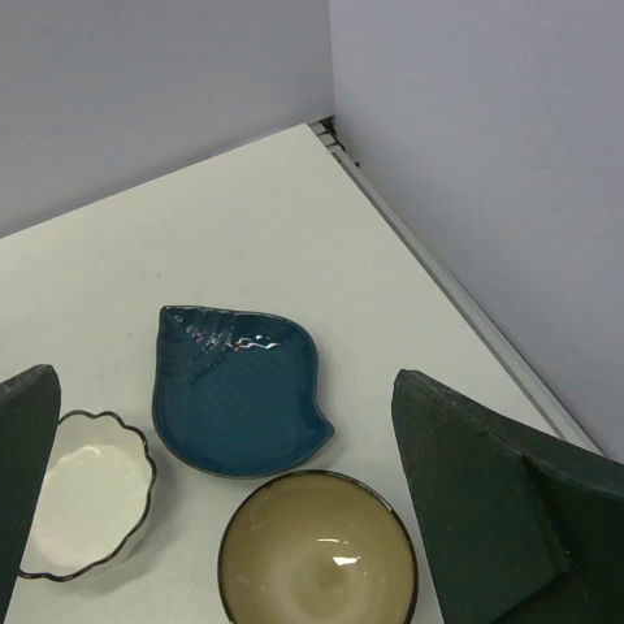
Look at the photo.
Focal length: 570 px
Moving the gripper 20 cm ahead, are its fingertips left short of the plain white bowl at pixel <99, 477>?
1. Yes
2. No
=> 2. No
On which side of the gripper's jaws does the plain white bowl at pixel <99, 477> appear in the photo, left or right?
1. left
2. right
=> 1. left
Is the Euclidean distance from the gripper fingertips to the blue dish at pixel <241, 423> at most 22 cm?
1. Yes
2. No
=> 2. No
